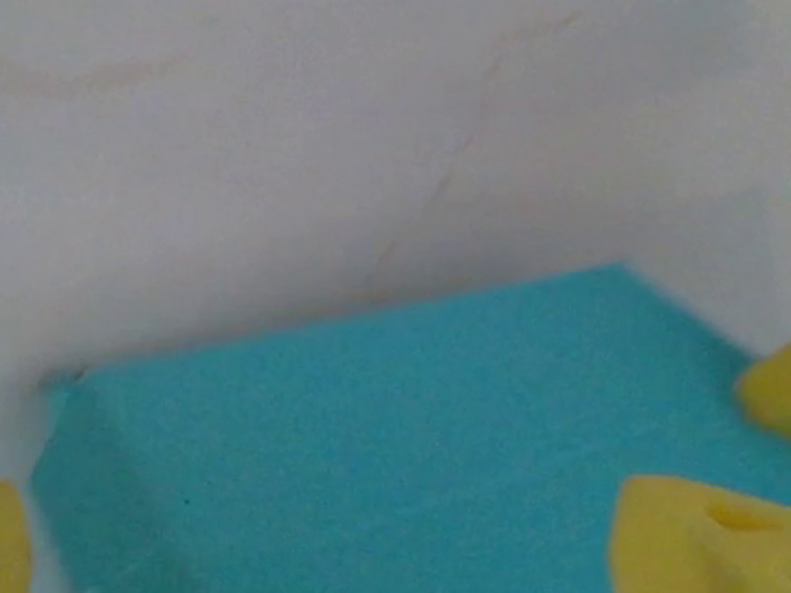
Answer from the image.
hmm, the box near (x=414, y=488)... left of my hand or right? Right.
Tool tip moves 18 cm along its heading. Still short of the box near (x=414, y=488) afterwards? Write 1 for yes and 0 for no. 0
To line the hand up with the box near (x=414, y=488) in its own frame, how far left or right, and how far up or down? Right 2.2 cm, down 6.5 cm.
